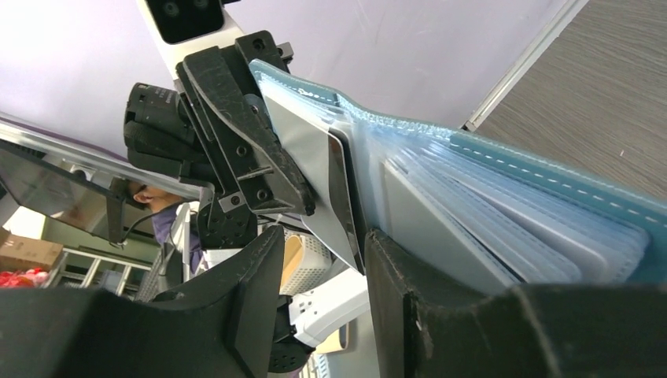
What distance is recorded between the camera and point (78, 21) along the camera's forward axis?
49.1 centimetres

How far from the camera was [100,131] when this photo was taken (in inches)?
23.32

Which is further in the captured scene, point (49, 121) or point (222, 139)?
point (49, 121)

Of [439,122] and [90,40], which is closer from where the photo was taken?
[90,40]

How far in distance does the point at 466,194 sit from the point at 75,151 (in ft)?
2.287

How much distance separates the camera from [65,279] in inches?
137.79

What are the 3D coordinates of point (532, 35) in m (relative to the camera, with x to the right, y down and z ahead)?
(0.373, -0.290, 0.617)

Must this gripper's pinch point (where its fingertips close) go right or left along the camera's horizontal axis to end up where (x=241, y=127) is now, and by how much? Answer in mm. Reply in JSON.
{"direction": "left", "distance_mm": 42}

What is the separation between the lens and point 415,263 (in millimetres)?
99

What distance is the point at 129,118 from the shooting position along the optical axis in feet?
0.870

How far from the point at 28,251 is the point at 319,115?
4.350 meters

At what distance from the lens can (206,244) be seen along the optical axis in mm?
328

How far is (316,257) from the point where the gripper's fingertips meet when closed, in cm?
66.2

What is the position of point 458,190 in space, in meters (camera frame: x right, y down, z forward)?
(0.034, -0.001, 0.090)

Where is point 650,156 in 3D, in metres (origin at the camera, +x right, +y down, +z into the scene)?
(0.352, -0.041, 0.370)

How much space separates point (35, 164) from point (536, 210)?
0.608 m

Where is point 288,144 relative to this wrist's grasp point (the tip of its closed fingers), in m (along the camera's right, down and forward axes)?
(-0.015, -0.040, 0.004)

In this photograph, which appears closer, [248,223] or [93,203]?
[248,223]

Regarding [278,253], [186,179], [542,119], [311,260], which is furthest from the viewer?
[311,260]

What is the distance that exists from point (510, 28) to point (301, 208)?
2.090ft

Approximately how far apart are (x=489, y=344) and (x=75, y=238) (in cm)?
453.1

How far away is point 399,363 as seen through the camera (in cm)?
8.0

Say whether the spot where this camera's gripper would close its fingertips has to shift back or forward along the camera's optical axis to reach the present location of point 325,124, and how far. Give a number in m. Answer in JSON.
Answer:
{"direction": "back", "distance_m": 0.032}

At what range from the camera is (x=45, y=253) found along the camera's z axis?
10.991 ft

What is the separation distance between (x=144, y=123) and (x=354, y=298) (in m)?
0.319

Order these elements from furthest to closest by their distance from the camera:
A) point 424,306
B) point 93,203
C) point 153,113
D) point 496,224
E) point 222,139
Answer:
point 93,203, point 153,113, point 222,139, point 496,224, point 424,306

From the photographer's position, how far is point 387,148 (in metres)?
0.104
